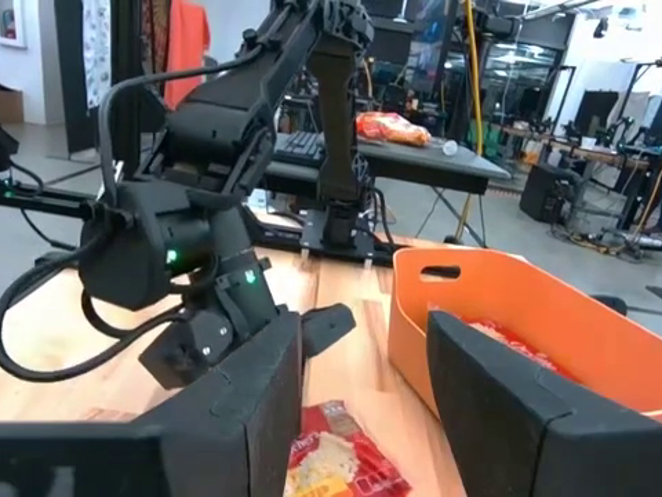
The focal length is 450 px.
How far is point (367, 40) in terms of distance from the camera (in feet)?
1.619

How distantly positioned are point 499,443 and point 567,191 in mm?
4809

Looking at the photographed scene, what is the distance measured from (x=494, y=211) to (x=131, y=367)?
4.543m

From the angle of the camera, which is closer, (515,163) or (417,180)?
(417,180)

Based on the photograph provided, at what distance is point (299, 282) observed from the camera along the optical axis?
652 millimetres

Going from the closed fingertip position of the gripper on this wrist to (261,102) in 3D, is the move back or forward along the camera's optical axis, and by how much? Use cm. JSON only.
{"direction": "forward", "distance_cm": 23.3}

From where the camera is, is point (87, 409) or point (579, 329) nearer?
point (87, 409)

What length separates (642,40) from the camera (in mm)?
4578

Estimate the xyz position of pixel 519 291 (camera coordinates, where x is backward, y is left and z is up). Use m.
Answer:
(-0.530, -0.223, -0.052)

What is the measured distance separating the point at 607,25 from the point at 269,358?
6.086 metres

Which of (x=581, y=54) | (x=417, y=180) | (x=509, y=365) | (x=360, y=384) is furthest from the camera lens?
(x=581, y=54)

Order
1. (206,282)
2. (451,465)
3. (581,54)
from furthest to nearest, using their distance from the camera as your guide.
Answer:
(581,54) → (451,465) → (206,282)

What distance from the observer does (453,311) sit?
0.546m

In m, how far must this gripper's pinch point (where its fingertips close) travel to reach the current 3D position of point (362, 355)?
0.409

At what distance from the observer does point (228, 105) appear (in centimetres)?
33.9

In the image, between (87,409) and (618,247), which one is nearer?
(87,409)

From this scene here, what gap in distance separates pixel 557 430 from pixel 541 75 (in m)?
5.890

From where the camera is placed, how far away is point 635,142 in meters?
3.795

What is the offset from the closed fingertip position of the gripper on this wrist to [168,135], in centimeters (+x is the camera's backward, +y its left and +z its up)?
(-22.2, 13.0, 10.3)

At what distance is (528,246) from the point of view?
3635 millimetres

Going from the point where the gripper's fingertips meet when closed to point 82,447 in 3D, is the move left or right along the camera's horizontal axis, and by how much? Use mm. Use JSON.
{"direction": "left", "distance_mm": 29}

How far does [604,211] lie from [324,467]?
451.9cm

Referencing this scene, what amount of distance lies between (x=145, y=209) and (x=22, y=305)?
0.321 metres

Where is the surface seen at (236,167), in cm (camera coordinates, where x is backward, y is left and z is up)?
(-31.9, 6.8, 5.8)

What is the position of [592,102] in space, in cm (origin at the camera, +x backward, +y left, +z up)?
(-447.5, -262.4, 146.1)

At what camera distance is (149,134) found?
0.696 meters

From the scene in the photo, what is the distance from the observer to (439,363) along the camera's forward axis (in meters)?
0.097
